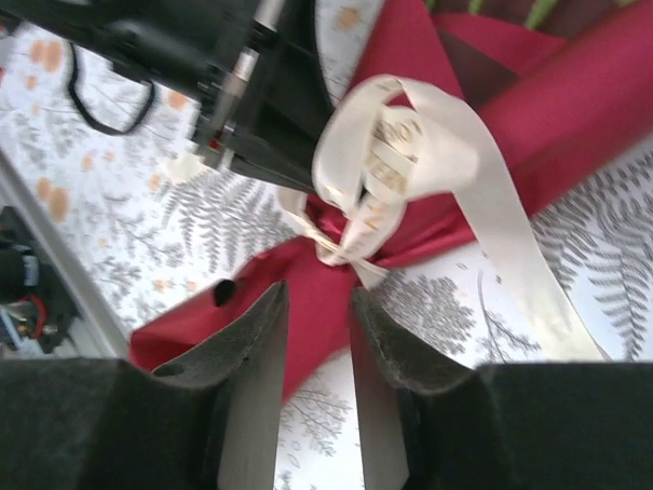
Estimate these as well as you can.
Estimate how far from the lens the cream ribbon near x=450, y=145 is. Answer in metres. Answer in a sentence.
The cream ribbon near x=450, y=145 lies at roughly 0.171m from the camera.
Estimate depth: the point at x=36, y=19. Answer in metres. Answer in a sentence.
The depth of the point at x=36, y=19 is 0.186m.
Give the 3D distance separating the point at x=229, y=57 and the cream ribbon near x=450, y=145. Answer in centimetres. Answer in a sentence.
The distance of the point at x=229, y=57 from the cream ribbon near x=450, y=145 is about 10.2cm.
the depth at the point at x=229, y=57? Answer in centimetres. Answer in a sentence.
Looking through the camera, the point at x=229, y=57 is about 18.3cm away.
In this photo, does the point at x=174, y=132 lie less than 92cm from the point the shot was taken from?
yes
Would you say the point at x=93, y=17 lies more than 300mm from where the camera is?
no
